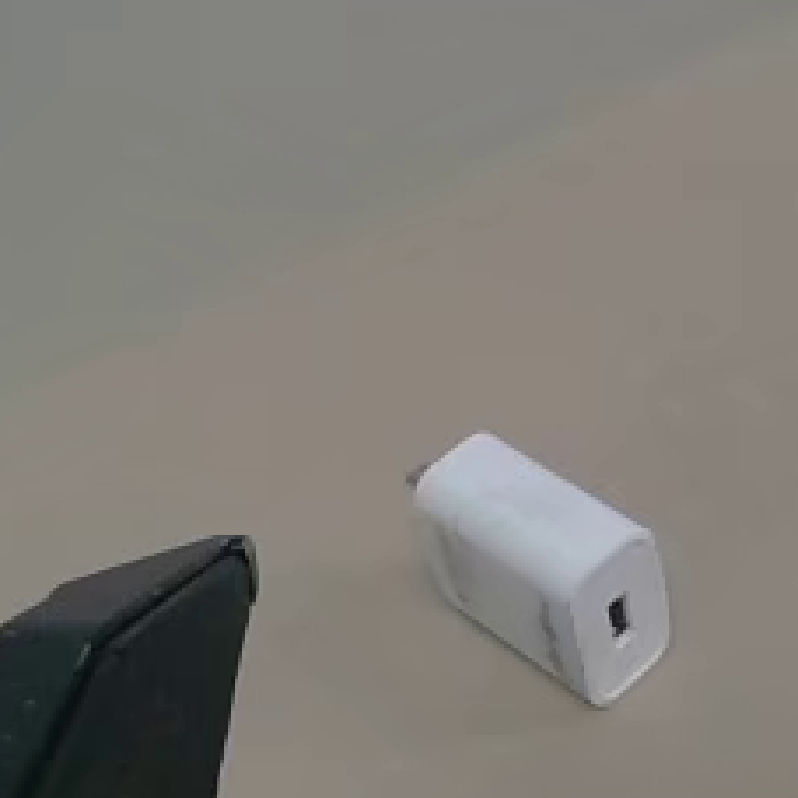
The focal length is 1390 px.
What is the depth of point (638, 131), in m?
0.399
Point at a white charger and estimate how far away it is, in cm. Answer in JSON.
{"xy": [537, 558], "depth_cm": 23.3}
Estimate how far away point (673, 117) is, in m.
0.400
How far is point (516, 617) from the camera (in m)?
0.249
